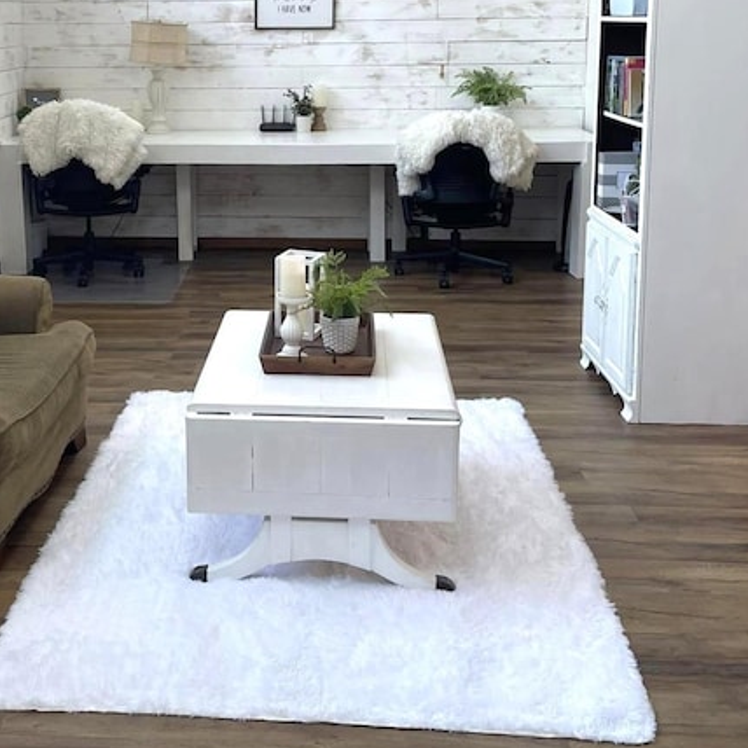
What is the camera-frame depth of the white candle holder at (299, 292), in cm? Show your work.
Opposite edges: (298, 249), (290, 347)
Physical span across the line of sight ≈ 28.3 cm
Span in the image = √((298 − 290)² + (347 − 249)²) = 98 px
Focal length ≈ 1190 px
Distance from the camera = focal length × physical span ÷ span in the image = 1190 × 28.3 ÷ 98 = 343.6 cm
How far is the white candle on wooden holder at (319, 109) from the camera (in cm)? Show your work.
Opposite edges: (319, 87), (320, 131)
Physical span across the line of sight ≈ 27.2 cm
Span in the image = √((320 − 319)² + (131 − 87)²) = 44 px
Distance from the camera = focal length × physical span ÷ span in the image = 1190 × 27.2 ÷ 44 = 735.6 cm
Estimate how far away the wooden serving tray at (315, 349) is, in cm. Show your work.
Opposite edges: (261, 342), (375, 344)
Physical span across the line of sight ≈ 31.2 cm
Span in the image = √((375 − 261)² + (344 − 342)²) = 114 px
Distance from the camera = focal length × physical span ÷ span in the image = 1190 × 31.2 ÷ 114 = 325.7 cm
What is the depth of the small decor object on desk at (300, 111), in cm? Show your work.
Opposite edges: (299, 88), (310, 132)
Physical span across the line of sight ≈ 26.9 cm
Span in the image = √((310 − 299)² + (132 − 88)²) = 45 px
Distance from the camera = focal length × physical span ÷ span in the image = 1190 × 26.9 ÷ 45 = 711.4 cm
